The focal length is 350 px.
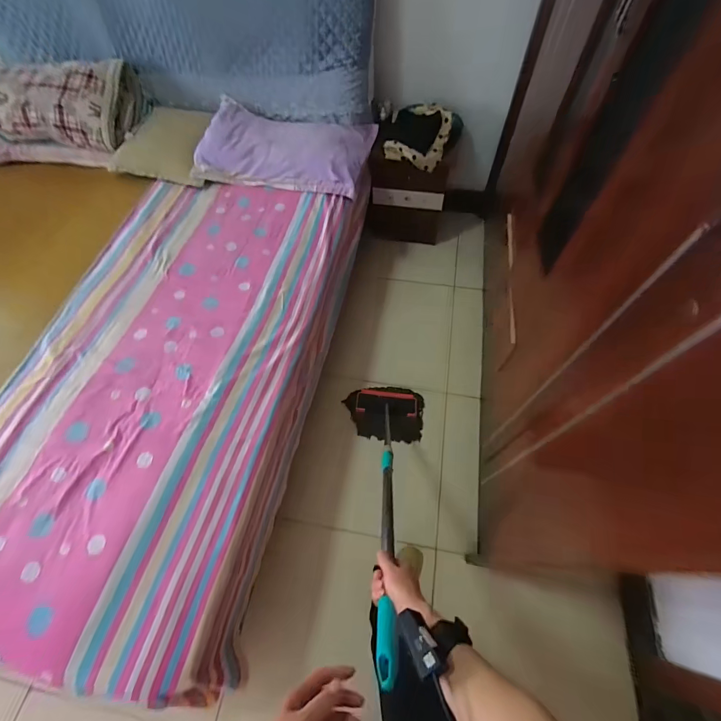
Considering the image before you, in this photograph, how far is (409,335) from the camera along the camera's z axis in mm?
1624

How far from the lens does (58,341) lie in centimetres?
107.6

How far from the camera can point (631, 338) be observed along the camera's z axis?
533 millimetres

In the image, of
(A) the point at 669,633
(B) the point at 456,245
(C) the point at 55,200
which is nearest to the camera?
(A) the point at 669,633

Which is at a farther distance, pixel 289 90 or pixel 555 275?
pixel 289 90

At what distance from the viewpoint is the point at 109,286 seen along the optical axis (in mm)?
1190

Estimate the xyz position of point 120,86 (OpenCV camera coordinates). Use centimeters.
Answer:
(-100.4, -114.4, 148.3)

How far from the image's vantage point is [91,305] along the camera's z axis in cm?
115.2

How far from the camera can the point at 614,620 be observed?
3.417ft

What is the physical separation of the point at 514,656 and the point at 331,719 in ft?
3.078

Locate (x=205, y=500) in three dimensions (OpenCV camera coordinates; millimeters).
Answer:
(-385, 349, 882)

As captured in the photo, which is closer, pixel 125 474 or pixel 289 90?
pixel 125 474

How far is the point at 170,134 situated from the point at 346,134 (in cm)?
76.0

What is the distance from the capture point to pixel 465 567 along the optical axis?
1.224 m

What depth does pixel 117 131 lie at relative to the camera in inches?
58.94

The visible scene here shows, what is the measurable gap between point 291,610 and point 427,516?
0.565 m

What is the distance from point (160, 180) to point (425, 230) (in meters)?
1.235

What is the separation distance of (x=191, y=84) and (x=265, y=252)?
3.099 feet

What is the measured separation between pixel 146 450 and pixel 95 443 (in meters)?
0.138

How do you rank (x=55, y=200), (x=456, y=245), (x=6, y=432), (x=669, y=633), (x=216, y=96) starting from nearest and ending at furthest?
(x=6, y=432) < (x=669, y=633) < (x=55, y=200) < (x=216, y=96) < (x=456, y=245)

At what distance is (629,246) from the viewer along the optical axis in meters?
0.629

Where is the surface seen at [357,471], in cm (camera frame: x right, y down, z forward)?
(-1.0, 43.5, 138.7)
